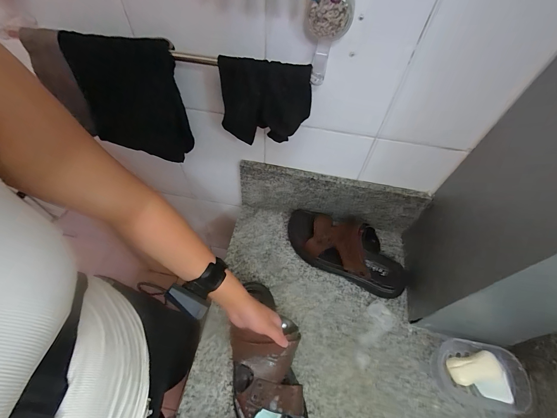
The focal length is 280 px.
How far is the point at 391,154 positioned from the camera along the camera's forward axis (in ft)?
1.71

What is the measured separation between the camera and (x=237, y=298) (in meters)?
0.47

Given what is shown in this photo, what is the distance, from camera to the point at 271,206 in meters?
0.69

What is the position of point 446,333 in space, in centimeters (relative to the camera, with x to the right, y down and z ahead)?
(33.5, 24.9, 55.2)

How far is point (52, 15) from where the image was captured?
406 mm

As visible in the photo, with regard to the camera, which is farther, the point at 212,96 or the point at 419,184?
the point at 419,184

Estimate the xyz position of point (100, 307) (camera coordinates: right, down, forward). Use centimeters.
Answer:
(-21.5, 11.9, 33.3)

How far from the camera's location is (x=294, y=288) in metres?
0.60

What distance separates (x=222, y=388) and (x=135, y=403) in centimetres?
20.1

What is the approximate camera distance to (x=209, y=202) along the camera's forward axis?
29.78 inches

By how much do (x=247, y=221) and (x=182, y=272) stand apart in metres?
0.27

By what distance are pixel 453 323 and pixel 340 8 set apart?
0.56 m

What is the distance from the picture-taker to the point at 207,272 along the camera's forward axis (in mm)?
439

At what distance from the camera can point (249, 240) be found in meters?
0.65

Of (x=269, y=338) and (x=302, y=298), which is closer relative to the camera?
(x=269, y=338)

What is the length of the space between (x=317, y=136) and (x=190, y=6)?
0.28 metres

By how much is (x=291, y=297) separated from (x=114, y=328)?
0.34 metres

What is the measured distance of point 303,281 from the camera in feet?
1.99

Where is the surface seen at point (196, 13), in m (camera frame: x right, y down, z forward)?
(-0.117, -0.279, 0.393)

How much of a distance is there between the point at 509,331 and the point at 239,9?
678 millimetres

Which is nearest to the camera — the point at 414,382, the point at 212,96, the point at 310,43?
the point at 310,43

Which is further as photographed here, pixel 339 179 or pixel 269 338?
pixel 339 179

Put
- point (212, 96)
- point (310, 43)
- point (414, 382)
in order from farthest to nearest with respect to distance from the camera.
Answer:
point (414, 382) > point (212, 96) > point (310, 43)
